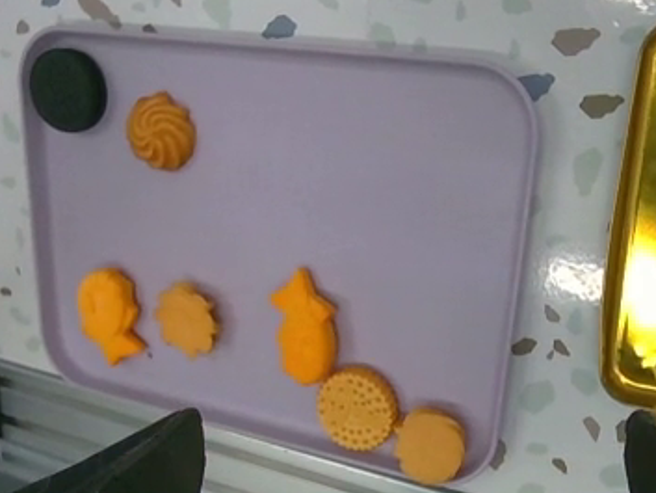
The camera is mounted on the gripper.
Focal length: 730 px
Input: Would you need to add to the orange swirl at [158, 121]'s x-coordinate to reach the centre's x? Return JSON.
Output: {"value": "yes"}
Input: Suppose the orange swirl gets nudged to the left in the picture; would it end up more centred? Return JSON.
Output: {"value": "no"}
